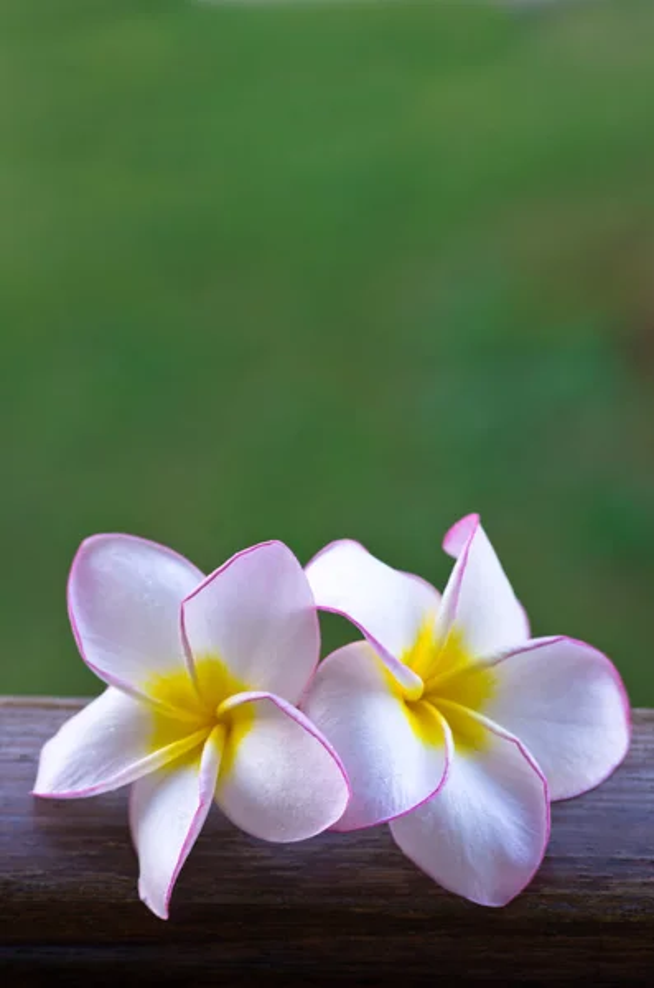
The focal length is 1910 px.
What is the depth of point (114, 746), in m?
0.437
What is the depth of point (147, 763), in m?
0.429
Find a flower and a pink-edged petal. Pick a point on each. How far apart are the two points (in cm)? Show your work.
Flower: pixel (458, 713), depth: about 44.1 cm
Pink-edged petal: pixel (481, 822), depth: about 42.3 cm
Gap in the image plane: about 2.2 cm
Depth gap = 44.1 - 42.3 = 1.8 cm
Total distance = sqrt(gap in the image plane^2 + depth gap^2) = sqrt(2.2^2 + 1.8^2) = 2.8 cm
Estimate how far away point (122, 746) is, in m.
0.436
